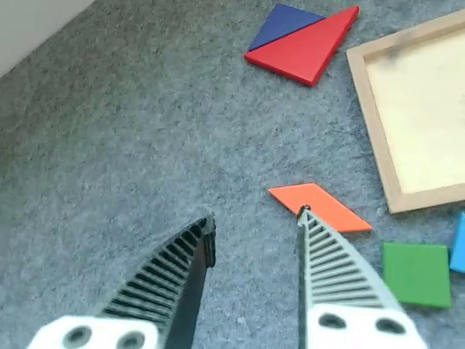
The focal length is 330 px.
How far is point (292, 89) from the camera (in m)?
0.263
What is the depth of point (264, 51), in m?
0.270
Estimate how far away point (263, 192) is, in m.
0.254
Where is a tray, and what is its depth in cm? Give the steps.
Position in the image: (370, 124)
Edge pixels: (404, 30), (450, 202)
Apparent span = √((450 − 404)² + (202 − 30)²) = 178 px
Actual span ≈ 12.1 cm
Distance from the camera = focal length × actual span ÷ apparent span = 330 × 12.1 ÷ 178 = 22.4 cm
